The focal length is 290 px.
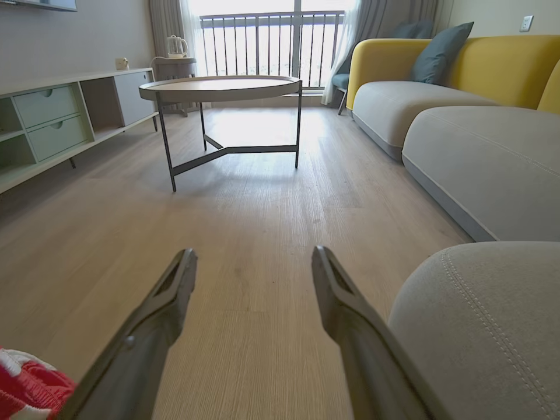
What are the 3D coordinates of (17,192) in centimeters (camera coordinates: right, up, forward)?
(-136.7, 9.0, 135.4)

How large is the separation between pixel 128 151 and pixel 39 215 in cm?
90.1

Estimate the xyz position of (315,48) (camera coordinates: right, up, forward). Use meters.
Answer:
(0.389, 1.789, 3.228)

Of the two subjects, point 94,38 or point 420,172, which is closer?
point 420,172

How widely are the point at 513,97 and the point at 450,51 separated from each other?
0.701m

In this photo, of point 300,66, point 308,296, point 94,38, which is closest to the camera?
point 308,296

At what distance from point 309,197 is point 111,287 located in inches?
33.05

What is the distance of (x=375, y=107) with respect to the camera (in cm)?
186.1

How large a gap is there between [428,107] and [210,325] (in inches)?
55.74

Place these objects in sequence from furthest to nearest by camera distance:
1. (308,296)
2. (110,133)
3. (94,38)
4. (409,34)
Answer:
(409,34) > (94,38) > (110,133) > (308,296)

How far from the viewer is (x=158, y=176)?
1.523 m

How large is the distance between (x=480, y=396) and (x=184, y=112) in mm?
3186

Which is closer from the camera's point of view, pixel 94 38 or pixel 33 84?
pixel 33 84

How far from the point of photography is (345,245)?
3.202 ft

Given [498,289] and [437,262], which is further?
[437,262]

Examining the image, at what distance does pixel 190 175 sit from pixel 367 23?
2549 millimetres

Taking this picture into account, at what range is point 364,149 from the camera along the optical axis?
1854 mm

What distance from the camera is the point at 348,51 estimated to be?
3047 mm

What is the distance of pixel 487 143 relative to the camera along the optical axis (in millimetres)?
906

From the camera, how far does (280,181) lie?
1443 millimetres

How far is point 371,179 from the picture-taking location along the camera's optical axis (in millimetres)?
1442

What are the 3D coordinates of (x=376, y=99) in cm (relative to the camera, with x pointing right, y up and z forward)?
(60.7, 69.9, 188.3)

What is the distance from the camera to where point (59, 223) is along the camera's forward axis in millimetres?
1094
